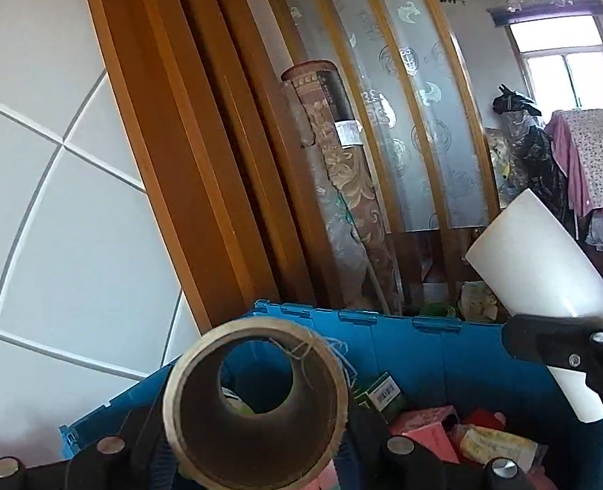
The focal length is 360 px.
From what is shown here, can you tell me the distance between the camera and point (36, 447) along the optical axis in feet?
1.640

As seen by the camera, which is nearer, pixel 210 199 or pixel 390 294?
pixel 210 199

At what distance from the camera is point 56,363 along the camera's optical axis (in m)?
0.581

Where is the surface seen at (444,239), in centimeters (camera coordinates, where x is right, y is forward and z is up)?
(56.7, 136.0, 3.2)

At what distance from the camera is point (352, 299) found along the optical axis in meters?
1.215

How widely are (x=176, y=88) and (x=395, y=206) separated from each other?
3.285 feet

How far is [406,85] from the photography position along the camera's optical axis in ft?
4.035

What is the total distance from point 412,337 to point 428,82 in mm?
1143

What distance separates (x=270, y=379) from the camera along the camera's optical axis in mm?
624

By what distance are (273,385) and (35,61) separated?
0.866 metres

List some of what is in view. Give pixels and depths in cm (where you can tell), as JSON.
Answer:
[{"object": "blue crate", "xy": [448, 363], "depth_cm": 40.1}, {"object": "rolled carpet", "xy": [336, 180], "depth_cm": 122.5}, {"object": "brown cardboard core", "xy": [256, 410]}]

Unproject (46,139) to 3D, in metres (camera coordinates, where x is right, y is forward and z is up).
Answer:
(-0.524, 0.605, 0.243)

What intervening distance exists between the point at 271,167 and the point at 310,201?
0.626ft

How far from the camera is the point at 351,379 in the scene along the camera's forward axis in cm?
51.1

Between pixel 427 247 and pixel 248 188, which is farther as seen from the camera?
pixel 427 247

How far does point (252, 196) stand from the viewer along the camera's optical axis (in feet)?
3.001

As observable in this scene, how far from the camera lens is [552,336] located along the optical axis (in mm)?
117

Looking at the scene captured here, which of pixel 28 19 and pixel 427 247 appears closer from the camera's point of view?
pixel 28 19
